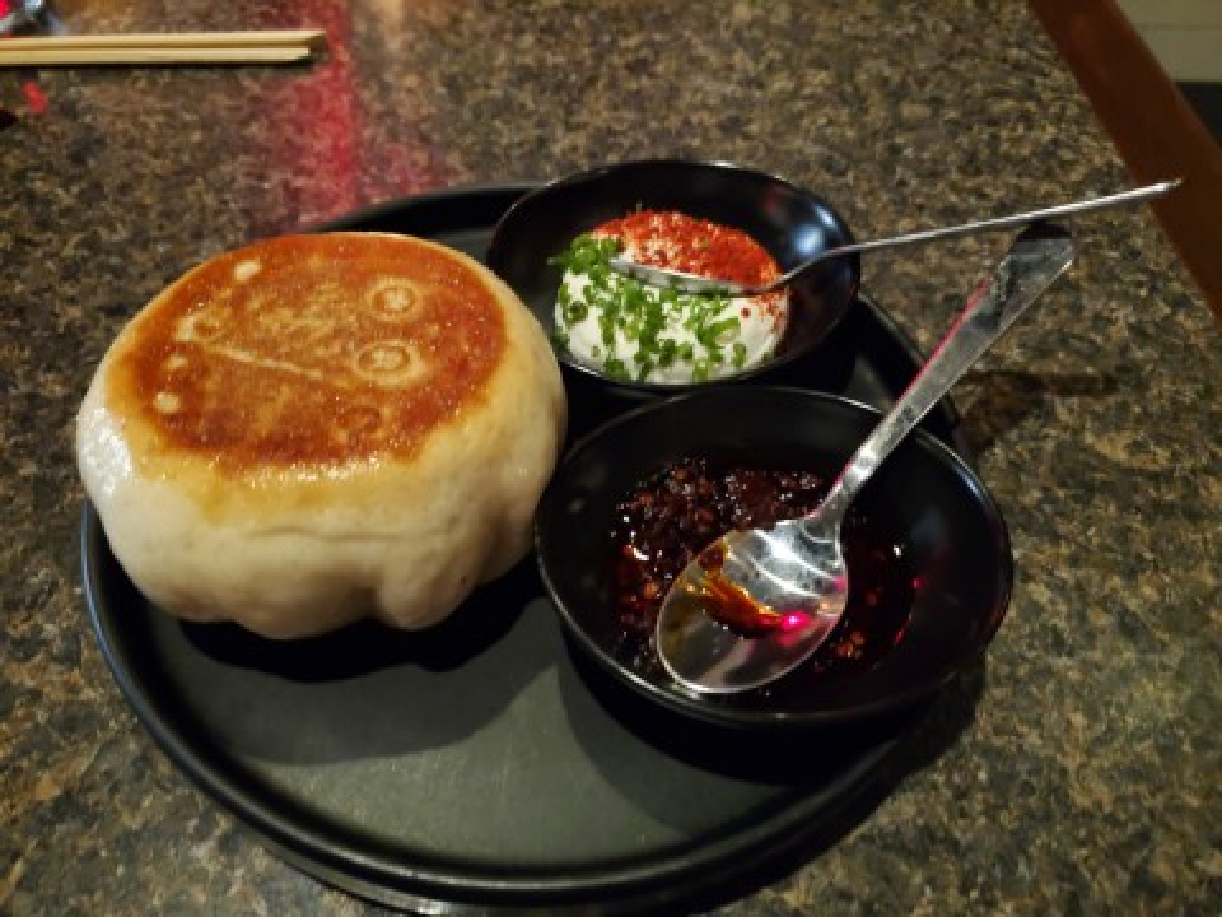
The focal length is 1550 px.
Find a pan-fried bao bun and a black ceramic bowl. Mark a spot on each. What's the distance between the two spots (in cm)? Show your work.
Pan-fried bao bun: at (322, 434), depth ~ 30.3 cm
Black ceramic bowl: at (887, 503), depth ~ 33.5 cm
Difference across the image ~ 11.7 cm
Depth difference = 33.5 - 30.3 = 3.2 cm
Distance = sqrt(difference across the image**2 + depth difference**2) = sqrt(11.7**2 + 3.2**2) = 12.1 cm
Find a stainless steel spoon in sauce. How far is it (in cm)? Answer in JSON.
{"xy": [882, 245], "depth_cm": 37.2}
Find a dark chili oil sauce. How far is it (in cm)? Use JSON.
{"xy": [747, 505], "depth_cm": 33.8}
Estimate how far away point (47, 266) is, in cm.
43.2
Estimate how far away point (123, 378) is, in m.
0.32
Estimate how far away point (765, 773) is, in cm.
30.3
